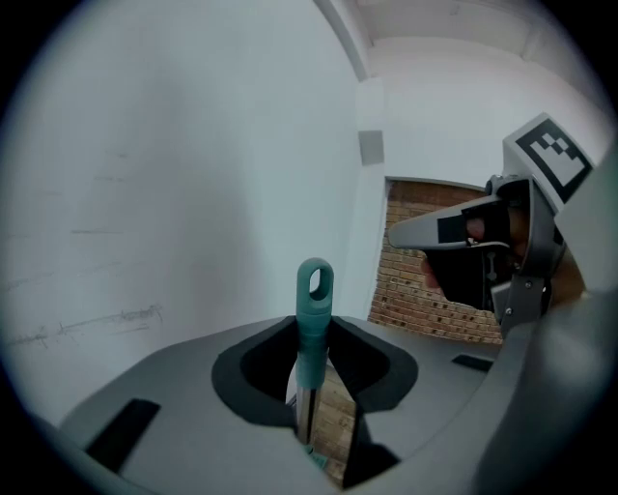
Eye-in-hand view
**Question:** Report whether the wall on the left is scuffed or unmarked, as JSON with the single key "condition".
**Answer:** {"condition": "scuffed"}

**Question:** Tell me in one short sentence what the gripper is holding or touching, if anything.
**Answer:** The gripper is holding a teal handle with a hole in its end.

**Question:** The white wall seen at x=192, y=145 from point x=432, y=309, distance? Answer in centimeters.
**Answer:** 138.3cm

**Question:** Find the real distance, not the image one, between point x=406, y=323 and point x=370, y=265. Answer in centimeters.
**Answer:** 60.0cm

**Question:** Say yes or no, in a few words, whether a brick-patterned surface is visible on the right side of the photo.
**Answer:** Yes, it is visible.

